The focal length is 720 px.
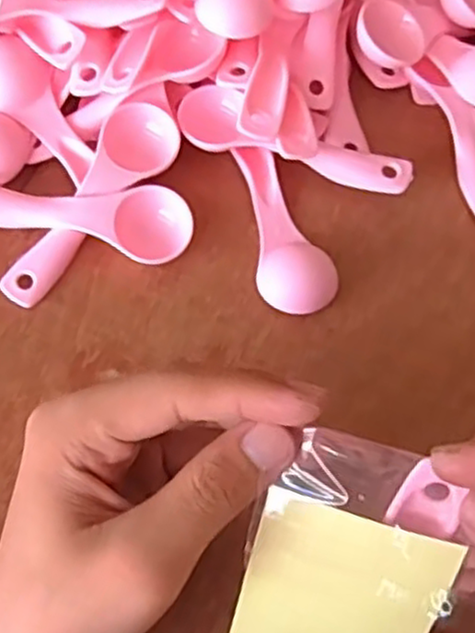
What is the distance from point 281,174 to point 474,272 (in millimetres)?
105

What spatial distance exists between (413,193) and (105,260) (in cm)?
15.9

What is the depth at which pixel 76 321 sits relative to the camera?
0.333 metres

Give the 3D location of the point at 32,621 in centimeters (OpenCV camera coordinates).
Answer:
(-6.0, 9.0, 20.3)

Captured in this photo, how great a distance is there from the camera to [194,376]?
20.8cm

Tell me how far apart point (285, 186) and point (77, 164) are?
0.103 metres

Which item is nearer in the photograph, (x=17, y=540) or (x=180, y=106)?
(x=17, y=540)

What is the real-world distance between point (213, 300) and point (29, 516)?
159mm

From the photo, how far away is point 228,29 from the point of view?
35.9 cm

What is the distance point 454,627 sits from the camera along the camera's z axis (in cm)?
28.3

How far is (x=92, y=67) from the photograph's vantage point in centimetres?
35.4

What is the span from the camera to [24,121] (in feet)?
1.181

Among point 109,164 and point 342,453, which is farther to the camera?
point 109,164

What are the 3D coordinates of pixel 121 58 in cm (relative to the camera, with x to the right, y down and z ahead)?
(-5.6, -12.3, 35.5)

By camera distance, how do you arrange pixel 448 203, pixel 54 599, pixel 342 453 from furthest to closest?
pixel 448 203 > pixel 342 453 > pixel 54 599

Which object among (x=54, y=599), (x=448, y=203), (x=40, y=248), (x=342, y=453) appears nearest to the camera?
(x=54, y=599)

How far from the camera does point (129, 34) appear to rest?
360mm

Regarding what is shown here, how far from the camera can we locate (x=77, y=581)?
198 mm

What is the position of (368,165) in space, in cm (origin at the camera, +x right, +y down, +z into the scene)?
(6.2, -7.3, 36.6)

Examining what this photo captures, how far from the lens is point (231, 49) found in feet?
1.199

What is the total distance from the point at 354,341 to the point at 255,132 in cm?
10.8

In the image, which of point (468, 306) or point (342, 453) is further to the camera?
point (468, 306)

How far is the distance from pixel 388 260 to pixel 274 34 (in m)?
0.123
